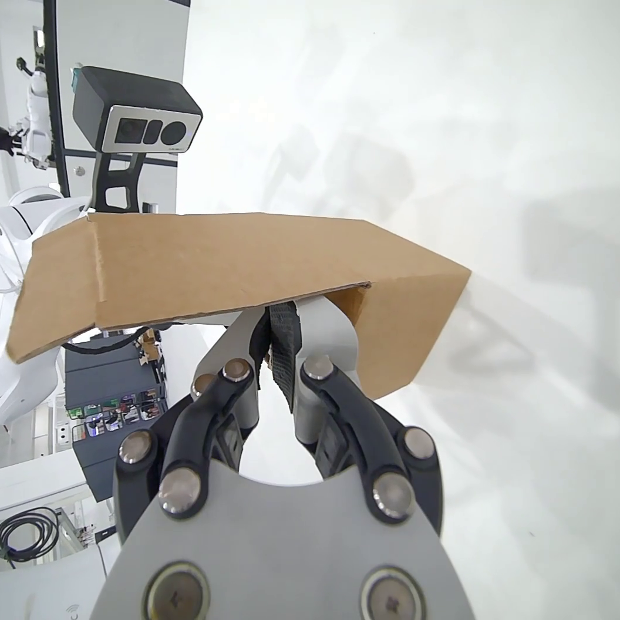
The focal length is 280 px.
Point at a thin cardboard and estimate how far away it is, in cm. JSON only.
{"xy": [107, 270], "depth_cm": 8.1}
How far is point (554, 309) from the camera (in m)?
0.11
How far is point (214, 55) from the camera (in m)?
0.35
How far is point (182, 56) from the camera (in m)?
0.62
